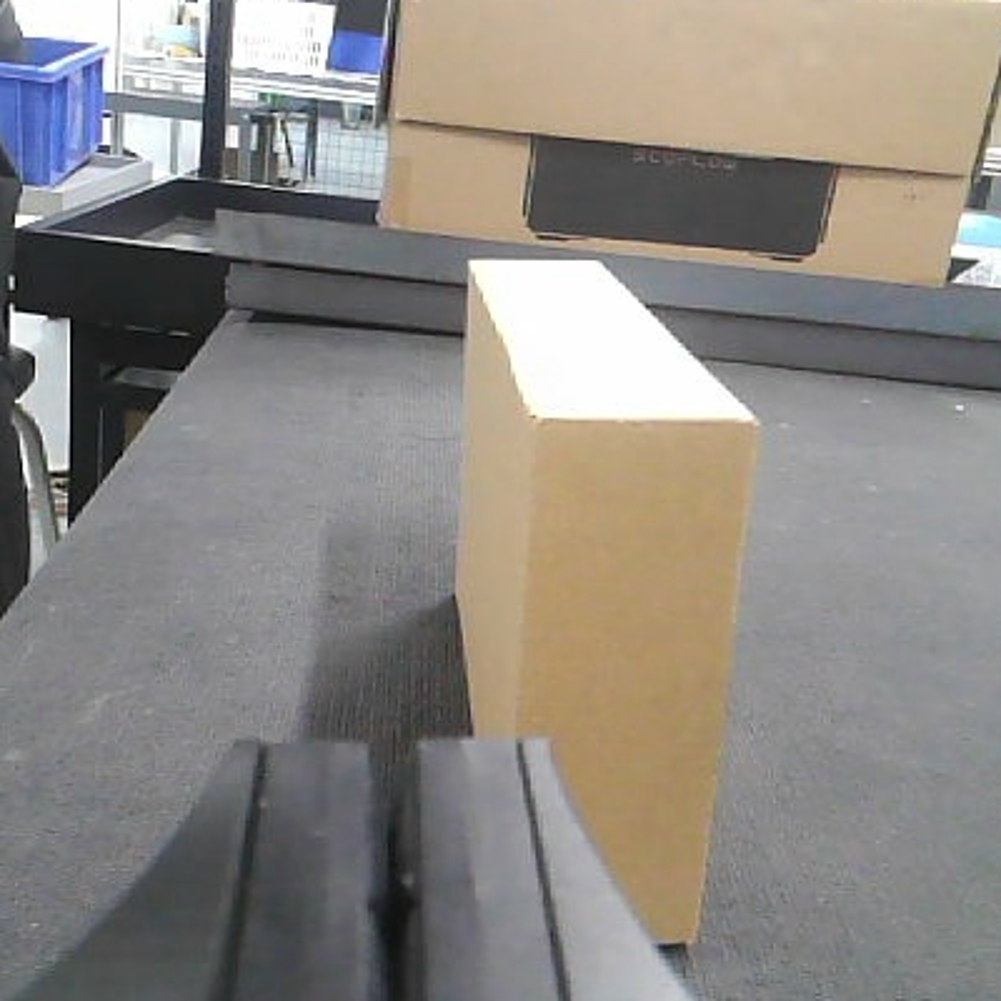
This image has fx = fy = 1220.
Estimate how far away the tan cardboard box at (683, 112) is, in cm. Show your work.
True span: about 47.0 cm
Opposite edges: (387, 82), (982, 144)
Span in the image = sqrt((982 - 387)^2 + (144 - 82)^2) = 598 px
Depth = focal length * true span / span in the image = 1220 * 47.0 / 598 = 95.9 cm
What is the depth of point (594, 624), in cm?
30.6
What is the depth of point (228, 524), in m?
0.60
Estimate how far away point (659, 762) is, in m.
0.32
